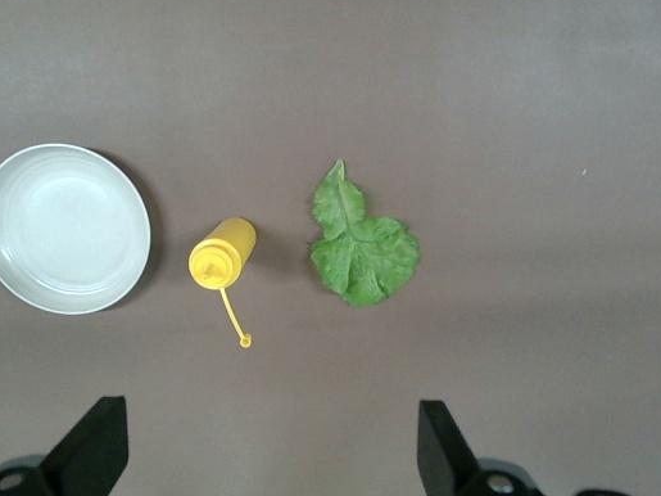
Of the point at (514, 103) and the point at (659, 418), the one farther from the camera is the point at (659, 418).
Measured from the camera, the point at (167, 380) is 0.620m away.
From the look of it, the point at (71, 228) is 0.569m from the camera.
From the viewpoint of this photo, the point at (519, 274) is 0.604m away.
In this image, the depth of the point at (442, 161) is roughly 0.571m.
The camera depth at the point at (280, 246) is 0.588m.
